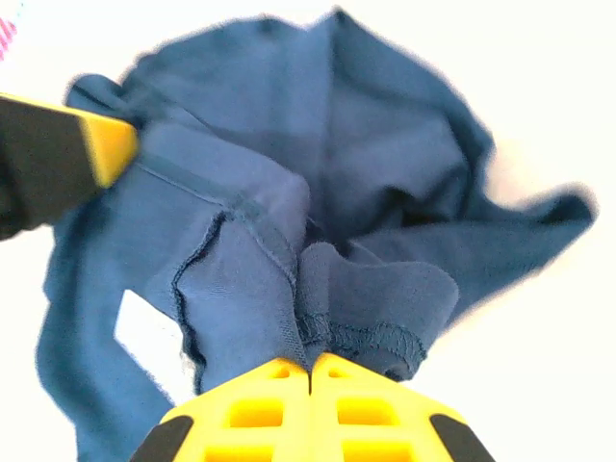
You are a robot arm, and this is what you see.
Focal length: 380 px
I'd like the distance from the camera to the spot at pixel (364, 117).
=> approx. 17.9 cm
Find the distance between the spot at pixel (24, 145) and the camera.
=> approx. 16.1 cm
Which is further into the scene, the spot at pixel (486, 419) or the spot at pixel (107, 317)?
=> the spot at pixel (107, 317)
